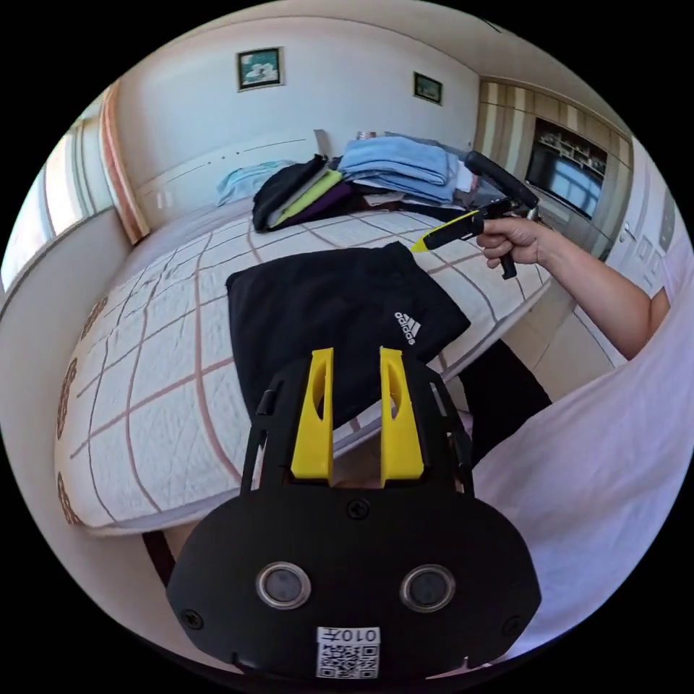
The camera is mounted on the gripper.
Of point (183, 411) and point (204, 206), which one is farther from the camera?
Point (204, 206)

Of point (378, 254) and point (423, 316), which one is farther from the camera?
Point (378, 254)

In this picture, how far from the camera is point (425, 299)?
0.366 meters

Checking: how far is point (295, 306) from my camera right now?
0.357 meters

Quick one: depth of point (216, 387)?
0.326 meters

